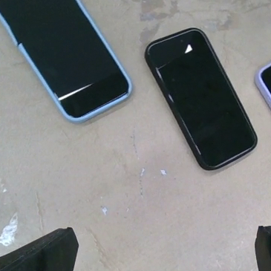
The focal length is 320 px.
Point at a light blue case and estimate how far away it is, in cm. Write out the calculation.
Location: (61, 55)
Edges: (31, 65), (94, 24)
Size in pixels = √((94 − 31)² + (65 − 24)²) = 75 px
Actual size ≈ 7.4 cm
Distance = focal length × actual size ÷ size in pixels = 320 × 7.4 ÷ 75 = 31.6 cm
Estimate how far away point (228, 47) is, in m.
0.37
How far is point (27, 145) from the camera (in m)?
0.30
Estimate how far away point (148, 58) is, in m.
0.34
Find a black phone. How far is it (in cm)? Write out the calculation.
Location: (200, 87)
Edges: (169, 34), (233, 161)
Size in pixels = √((233 − 169)² + (161 − 34)²) = 142 px
Actual size ≈ 15.3 cm
Distance = focal length × actual size ÷ size in pixels = 320 × 15.3 ÷ 142 = 34.5 cm
